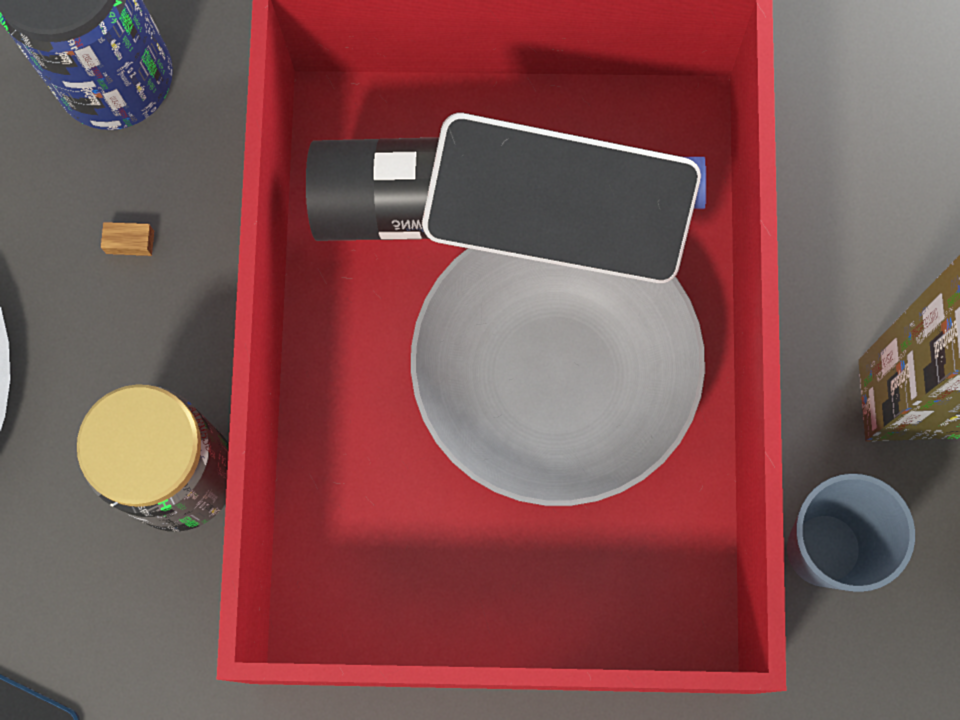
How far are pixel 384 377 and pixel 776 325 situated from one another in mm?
254

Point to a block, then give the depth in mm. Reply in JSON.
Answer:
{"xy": [127, 239], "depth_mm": 1024}

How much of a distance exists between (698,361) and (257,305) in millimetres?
262

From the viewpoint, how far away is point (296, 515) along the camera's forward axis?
3.269 ft

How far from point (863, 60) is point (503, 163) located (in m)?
0.29

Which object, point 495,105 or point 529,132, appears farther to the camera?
point 495,105

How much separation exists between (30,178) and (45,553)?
0.795ft

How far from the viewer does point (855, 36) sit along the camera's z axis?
105.9 centimetres

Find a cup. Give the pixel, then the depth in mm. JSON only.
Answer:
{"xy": [851, 534], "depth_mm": 986}

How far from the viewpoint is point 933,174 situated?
103.8cm

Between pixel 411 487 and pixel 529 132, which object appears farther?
pixel 411 487

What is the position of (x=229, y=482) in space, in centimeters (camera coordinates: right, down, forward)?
(-13.6, 6.6, 88.3)

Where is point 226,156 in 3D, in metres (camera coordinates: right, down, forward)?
(-0.163, -0.131, 1.050)

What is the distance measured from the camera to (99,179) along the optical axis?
3.440ft

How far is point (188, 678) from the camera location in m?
0.98

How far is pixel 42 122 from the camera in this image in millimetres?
1058

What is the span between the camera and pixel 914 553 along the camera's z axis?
987mm

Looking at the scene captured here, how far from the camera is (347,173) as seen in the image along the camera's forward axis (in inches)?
37.19
